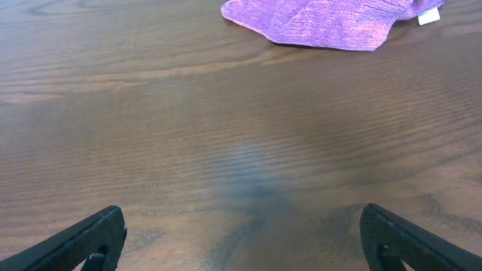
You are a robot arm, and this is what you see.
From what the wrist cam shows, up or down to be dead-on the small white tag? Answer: Up.
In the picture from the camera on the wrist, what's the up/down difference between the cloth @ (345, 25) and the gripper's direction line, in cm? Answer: Up by 7.0 centimetres.
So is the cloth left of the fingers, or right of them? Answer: Right.
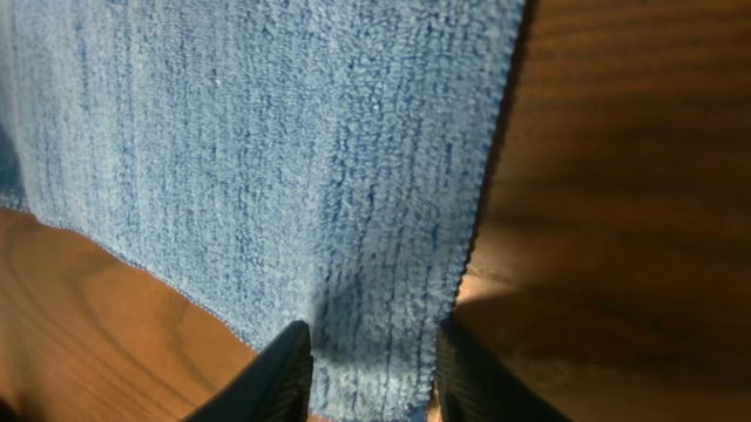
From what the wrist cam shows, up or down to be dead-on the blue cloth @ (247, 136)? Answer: Up.
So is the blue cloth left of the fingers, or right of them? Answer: Left.
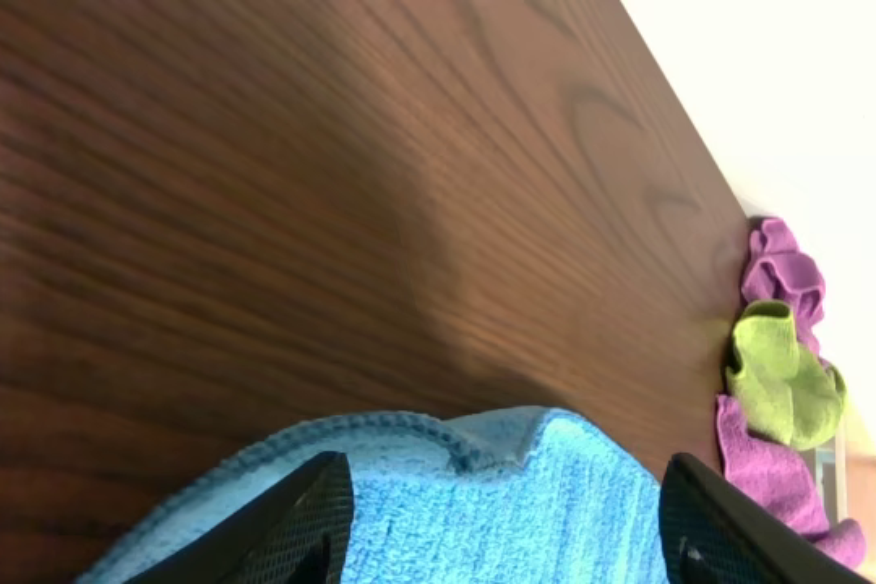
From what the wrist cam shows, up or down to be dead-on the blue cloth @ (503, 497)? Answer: Down.
